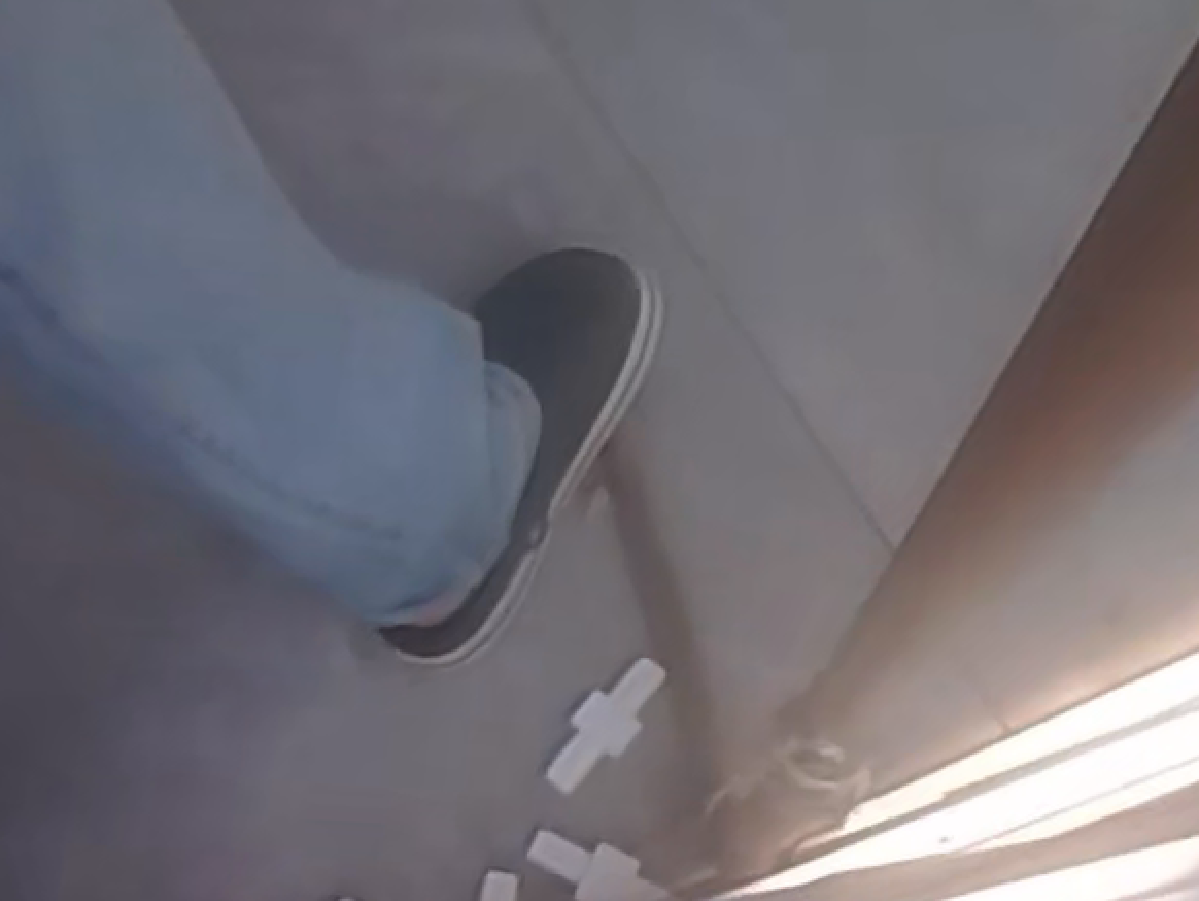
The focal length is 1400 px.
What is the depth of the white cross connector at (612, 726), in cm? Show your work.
Edges: (653, 659), (556, 790)
Actual size ≈ 9.2 cm
Apparent size = √((653 - 556)² + (790 - 659)²) = 163 px
Distance = focal length × actual size / apparent size = 1400 × 9.2 / 163 = 79.0 cm
